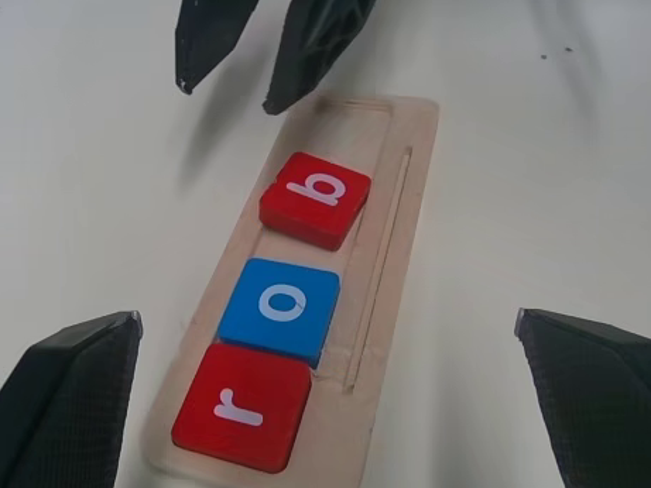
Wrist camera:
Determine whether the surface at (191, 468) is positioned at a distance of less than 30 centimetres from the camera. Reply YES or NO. YES
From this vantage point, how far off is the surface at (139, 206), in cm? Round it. 21 centimetres
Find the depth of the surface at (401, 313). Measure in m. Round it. 0.17 metres
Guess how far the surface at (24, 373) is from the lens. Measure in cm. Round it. 7 centimetres
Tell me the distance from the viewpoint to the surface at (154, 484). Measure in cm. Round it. 14 centimetres
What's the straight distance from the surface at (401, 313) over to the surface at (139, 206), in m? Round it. 0.10 metres
